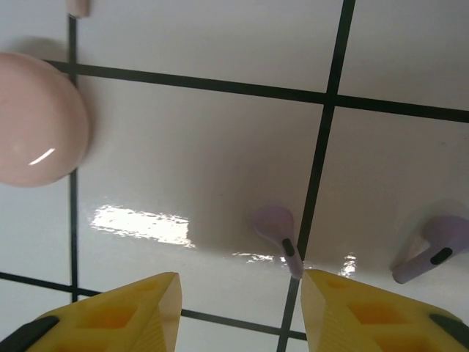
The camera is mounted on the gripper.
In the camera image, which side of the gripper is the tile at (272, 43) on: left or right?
right

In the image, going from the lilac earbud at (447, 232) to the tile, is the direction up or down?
up

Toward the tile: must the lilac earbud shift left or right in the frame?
left

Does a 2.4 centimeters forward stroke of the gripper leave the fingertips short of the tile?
Yes

